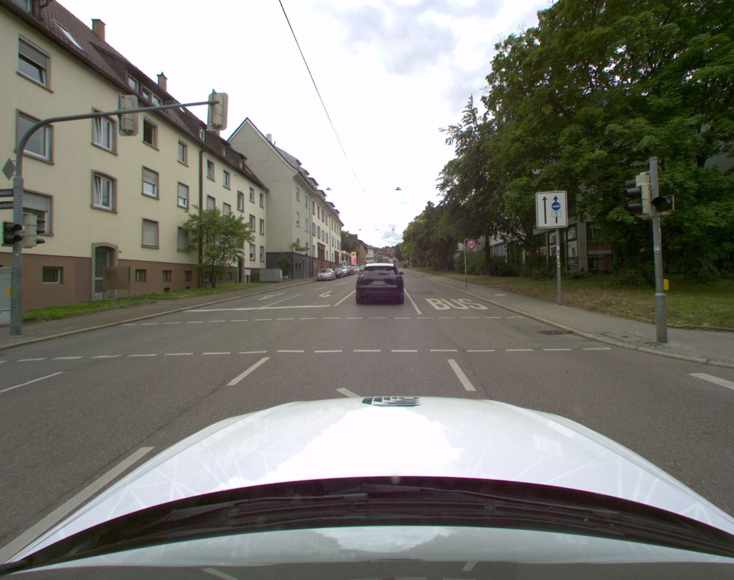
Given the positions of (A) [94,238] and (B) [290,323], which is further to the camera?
(A) [94,238]

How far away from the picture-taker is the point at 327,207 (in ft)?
191

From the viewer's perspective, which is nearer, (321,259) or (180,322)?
(180,322)

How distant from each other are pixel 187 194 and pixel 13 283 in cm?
1507

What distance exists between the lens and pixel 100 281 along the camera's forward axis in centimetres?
1630

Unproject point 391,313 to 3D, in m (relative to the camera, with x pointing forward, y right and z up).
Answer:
(11.65, 0.83, -0.73)

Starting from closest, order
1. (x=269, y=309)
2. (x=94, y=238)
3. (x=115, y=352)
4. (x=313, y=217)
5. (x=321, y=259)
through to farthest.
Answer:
(x=115, y=352) < (x=269, y=309) < (x=94, y=238) < (x=313, y=217) < (x=321, y=259)

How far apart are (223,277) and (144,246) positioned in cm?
942

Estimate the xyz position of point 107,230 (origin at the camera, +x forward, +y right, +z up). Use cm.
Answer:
(1754, -1257, 292)

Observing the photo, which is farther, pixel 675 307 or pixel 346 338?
pixel 675 307

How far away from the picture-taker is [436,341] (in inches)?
279

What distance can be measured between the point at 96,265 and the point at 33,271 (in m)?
3.56

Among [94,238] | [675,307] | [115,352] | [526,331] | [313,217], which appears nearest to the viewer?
[115,352]

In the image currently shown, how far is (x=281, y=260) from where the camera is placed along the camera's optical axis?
3750cm

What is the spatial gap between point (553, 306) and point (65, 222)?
1974 cm

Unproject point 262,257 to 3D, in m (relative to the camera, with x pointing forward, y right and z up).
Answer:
(38.70, -11.30, 3.57)

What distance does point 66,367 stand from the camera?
6.24 m

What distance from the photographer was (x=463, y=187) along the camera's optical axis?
23398 mm

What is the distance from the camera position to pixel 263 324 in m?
9.99

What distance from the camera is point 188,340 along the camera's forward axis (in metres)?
8.22

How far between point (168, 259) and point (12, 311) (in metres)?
12.2

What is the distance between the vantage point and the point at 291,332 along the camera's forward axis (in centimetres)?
868

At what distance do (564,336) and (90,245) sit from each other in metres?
19.5
